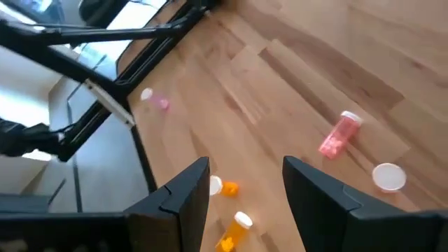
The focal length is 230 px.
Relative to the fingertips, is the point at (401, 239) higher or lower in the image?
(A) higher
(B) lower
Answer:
B
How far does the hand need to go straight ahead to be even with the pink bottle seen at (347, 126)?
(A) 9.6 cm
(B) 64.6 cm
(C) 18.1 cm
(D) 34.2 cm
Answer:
C
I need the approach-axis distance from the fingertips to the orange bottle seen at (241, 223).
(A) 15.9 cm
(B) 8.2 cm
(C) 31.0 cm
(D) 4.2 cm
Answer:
A
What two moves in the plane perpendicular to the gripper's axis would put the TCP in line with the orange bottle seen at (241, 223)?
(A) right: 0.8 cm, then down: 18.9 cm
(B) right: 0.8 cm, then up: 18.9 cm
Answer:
A
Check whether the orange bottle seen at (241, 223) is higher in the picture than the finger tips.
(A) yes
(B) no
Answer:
B
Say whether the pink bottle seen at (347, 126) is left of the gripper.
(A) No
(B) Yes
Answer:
A
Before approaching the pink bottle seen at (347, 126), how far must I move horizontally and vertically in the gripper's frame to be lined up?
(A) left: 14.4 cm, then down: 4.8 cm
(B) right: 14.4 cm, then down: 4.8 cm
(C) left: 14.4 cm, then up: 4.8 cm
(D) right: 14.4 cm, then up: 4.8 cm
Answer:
B
